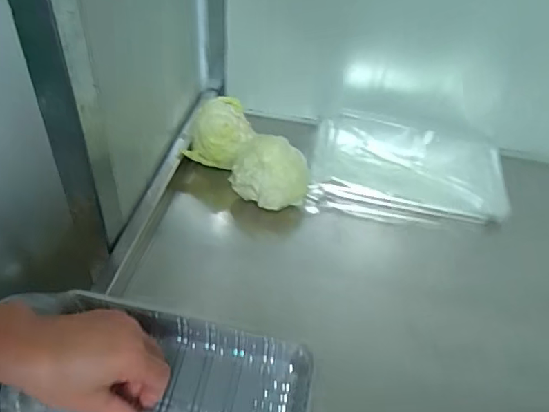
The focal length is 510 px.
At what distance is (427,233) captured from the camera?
1.135 metres

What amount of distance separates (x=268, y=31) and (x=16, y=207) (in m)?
0.756

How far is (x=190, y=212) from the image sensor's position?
128.3 centimetres

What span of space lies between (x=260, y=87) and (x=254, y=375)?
1.010 metres

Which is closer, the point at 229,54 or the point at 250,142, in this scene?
the point at 250,142

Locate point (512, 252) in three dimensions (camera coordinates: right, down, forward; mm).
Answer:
(484, 95, 1085)

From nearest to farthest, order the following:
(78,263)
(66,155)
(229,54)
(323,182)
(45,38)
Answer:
(45,38) < (66,155) < (78,263) < (323,182) < (229,54)

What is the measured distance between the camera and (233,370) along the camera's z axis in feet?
1.458

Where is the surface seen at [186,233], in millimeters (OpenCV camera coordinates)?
(-228, 71, 1303)

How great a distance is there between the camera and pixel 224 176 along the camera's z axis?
2.595 feet

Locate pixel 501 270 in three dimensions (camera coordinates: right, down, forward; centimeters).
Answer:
(47.6, 13.6, 111.7)

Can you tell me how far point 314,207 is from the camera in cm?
78.0

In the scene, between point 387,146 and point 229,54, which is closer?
point 387,146

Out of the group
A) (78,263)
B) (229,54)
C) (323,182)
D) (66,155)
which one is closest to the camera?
(66,155)

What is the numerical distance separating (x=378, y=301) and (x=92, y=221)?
2.717 feet

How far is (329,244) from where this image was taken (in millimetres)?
1211

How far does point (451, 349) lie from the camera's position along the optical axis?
1.207 metres

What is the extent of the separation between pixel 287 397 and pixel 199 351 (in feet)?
0.279

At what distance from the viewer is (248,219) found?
2.556 feet

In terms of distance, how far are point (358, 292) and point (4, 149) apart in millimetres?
918

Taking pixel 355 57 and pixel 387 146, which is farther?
pixel 355 57

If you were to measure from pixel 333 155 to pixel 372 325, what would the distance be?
23.48 inches

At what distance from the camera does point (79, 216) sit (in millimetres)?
596
